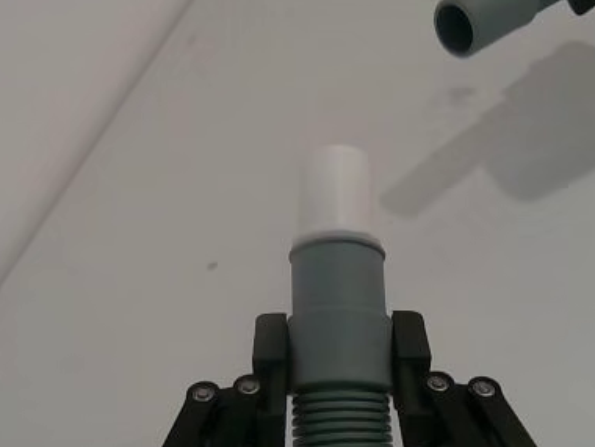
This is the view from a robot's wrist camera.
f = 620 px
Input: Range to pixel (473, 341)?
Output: Approximately 0.248 m
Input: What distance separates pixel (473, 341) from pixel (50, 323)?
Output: Approximately 0.235 m
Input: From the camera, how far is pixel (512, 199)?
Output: Approximately 0.282 m
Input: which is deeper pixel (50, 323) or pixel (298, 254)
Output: Pixel (50, 323)
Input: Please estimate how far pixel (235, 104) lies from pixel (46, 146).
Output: Approximately 0.149 m
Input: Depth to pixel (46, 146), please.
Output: Approximately 0.459 m
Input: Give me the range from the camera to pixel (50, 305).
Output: Approximately 0.359 m
